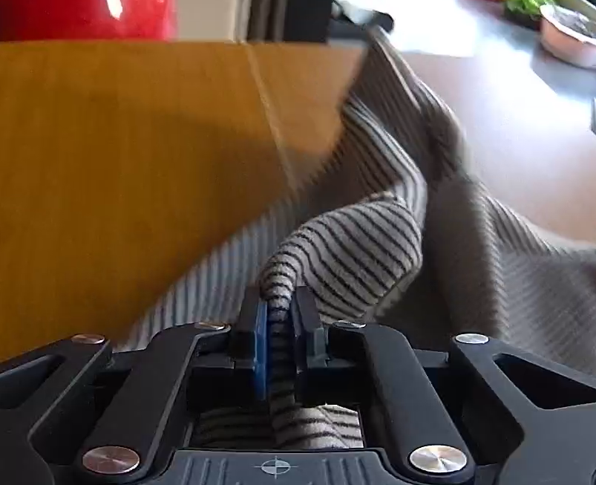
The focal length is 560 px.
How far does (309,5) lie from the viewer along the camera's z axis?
1.335 metres

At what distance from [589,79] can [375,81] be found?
1.932 m

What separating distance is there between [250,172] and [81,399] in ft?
0.738

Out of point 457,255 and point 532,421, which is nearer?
point 532,421

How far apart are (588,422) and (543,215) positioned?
26.7 centimetres

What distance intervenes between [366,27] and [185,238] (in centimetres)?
160.4

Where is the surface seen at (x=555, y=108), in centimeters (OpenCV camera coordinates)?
(21.7, -10.6, 41.9)

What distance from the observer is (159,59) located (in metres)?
0.373

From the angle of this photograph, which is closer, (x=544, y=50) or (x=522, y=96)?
(x=522, y=96)

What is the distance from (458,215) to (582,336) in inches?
2.88

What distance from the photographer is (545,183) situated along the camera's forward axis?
33.4 centimetres

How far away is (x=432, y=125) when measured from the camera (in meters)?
0.246

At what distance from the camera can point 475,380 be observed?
85 mm

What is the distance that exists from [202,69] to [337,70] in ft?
0.328

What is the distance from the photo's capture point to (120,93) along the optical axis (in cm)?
33.4

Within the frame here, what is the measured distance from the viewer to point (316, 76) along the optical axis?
387mm

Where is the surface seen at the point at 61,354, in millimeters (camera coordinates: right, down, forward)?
(-40, 20, 89)

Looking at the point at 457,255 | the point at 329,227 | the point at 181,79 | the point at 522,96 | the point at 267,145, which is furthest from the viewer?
the point at 522,96

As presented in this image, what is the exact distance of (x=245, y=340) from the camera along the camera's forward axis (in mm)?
103

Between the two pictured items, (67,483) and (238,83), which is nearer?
(67,483)

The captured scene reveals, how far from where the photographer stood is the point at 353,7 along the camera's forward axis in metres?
1.663

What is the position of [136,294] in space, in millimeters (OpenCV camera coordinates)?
(-68, 23, 227)

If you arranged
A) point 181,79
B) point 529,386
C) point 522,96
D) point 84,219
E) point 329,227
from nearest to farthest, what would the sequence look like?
point 529,386 < point 329,227 < point 84,219 < point 181,79 < point 522,96
